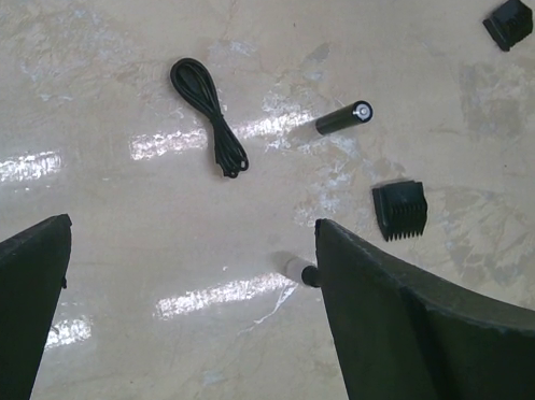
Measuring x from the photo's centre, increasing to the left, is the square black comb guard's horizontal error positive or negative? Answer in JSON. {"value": "negative"}
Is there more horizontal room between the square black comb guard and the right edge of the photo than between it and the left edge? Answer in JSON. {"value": "no"}
